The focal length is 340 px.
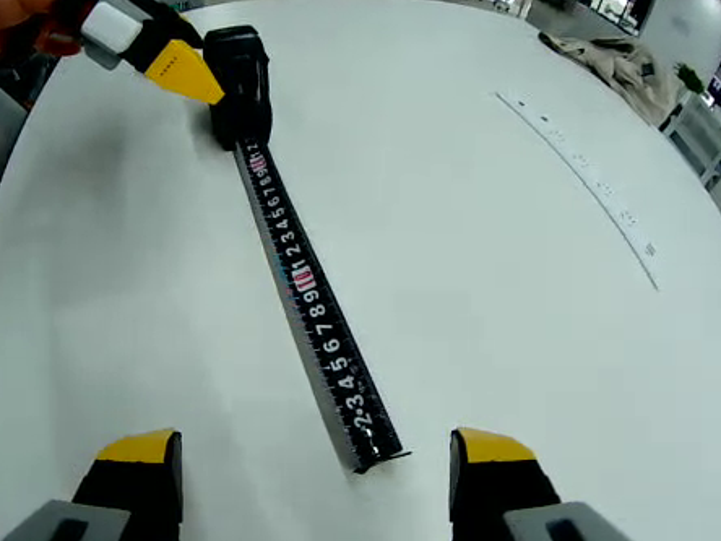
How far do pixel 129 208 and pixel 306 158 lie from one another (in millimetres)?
137

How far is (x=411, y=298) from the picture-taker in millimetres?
201

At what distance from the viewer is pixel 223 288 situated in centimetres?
18.4

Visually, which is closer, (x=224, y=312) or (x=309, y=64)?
(x=224, y=312)

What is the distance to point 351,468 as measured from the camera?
0.483ft

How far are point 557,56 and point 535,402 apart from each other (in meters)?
0.792

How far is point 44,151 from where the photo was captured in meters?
0.222

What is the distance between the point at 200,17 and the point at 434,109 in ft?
1.458

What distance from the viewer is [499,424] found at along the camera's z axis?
0.556ft

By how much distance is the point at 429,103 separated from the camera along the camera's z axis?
0.322m

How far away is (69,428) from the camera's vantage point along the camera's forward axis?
12.3cm

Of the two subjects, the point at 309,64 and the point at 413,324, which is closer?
the point at 413,324

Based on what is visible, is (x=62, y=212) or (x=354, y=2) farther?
(x=354, y=2)

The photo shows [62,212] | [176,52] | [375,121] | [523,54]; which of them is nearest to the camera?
[176,52]

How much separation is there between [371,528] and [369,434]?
2.04 inches

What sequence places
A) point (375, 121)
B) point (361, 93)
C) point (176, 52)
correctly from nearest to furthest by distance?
1. point (176, 52)
2. point (375, 121)
3. point (361, 93)

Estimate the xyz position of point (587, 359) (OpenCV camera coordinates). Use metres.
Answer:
(0.162, 0.061, 0.199)

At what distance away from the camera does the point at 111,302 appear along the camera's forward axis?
0.165 meters

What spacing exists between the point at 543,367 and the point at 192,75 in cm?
27.7

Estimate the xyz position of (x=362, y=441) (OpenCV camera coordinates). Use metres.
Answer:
(0.003, 0.077, 0.142)

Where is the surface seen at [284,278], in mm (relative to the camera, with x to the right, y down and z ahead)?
(-41, 4, 185)

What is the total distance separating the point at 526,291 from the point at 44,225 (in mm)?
363

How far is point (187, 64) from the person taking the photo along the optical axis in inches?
6.14
